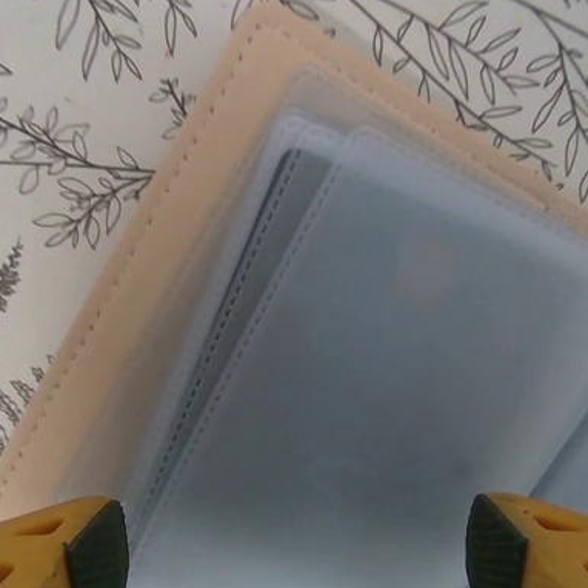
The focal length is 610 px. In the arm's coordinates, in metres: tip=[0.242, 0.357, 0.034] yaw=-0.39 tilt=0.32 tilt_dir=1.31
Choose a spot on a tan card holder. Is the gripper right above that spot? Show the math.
Tan card holder: pixel (351, 325)
Going straight down, the gripper lands at: (301, 475)
Gap right in the image ≈ 0.009 m
Gap up in the image ≈ 0.028 m
Image right, in the arm's axes = (cos(yaw), sin(yaw)) = (cos(-0.39), sin(-0.39)) = (0.925, -0.380)
Image up, in the arm's axes = (-sin(yaw), cos(yaw)) = (0.380, 0.925)
Move = gap right * image right + gap up * image up = 0.009 * (0.925, -0.380) + 0.028 * (0.380, 0.925) = (0.019, 0.022) m
New position = tip + move = (0.242, 0.357) + (0.019, 0.022) = (0.261, 0.379) m
Distance to move = sqrt(0.019^2 + 0.022^2) = 0.029 m
Lined up (within 0.02 m)? 0.029 >= 0.02, so no
